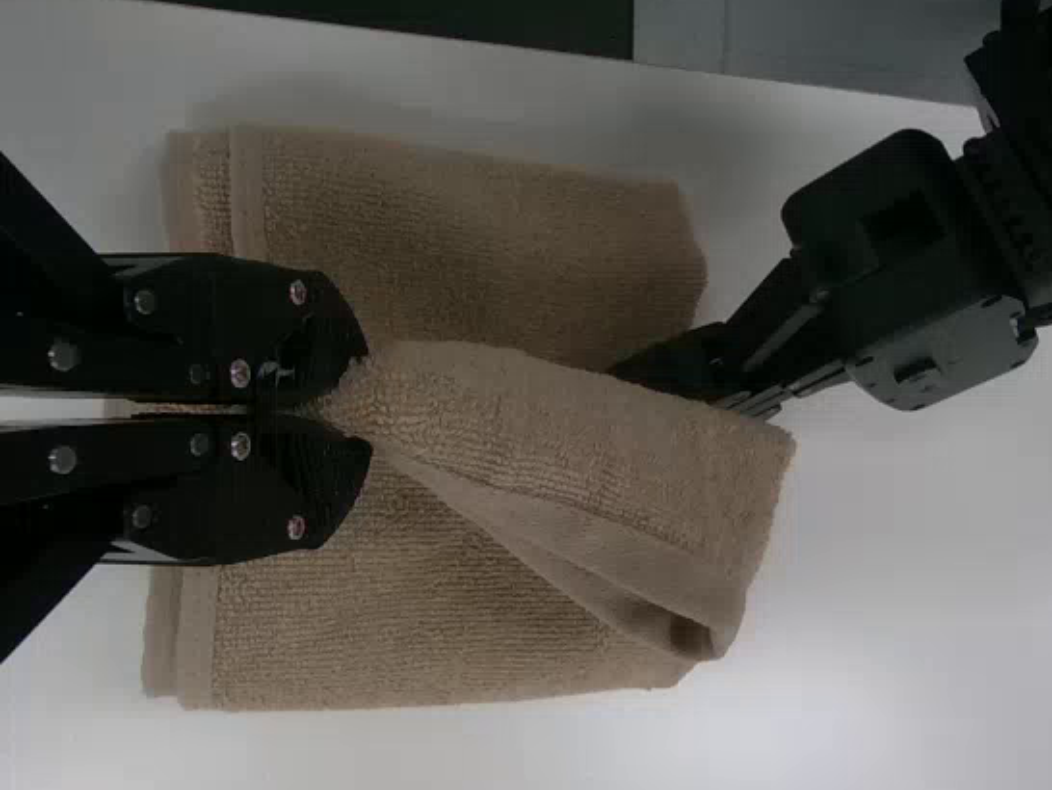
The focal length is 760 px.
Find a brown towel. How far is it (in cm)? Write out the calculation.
Pixel: (446, 611)
Edge pixels: (462, 701), (485, 157)
Size in pixels = √((485 − 462)² + (701 − 157)²) = 544 px
Actual size ≈ 21.3 cm
Distance = focal length × actual size ÷ size in pixels = 760 × 21.3 ÷ 544 = 29.8 cm
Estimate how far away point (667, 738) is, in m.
0.362
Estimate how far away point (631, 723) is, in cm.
35.4
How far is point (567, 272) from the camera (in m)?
0.296
